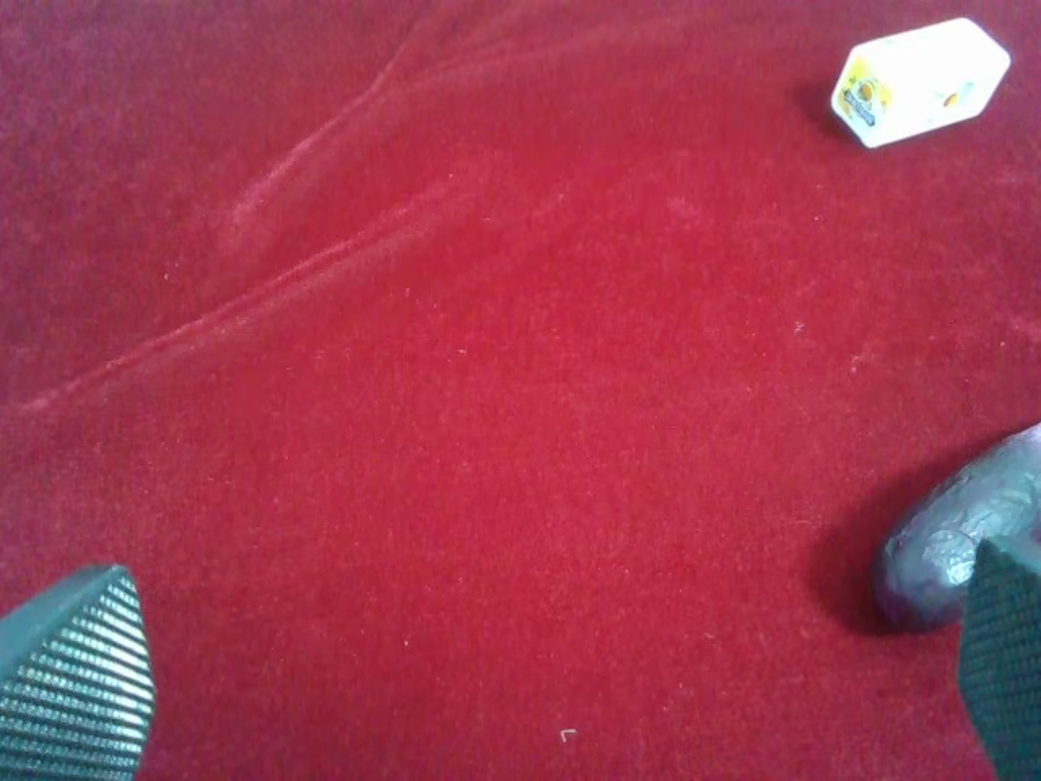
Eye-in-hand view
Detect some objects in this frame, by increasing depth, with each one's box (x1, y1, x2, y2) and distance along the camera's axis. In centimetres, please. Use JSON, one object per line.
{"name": "dark purple eggplant", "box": [873, 423, 1041, 631], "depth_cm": 36.9}
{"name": "white yellow box", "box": [831, 18, 1010, 148], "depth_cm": 51.8}

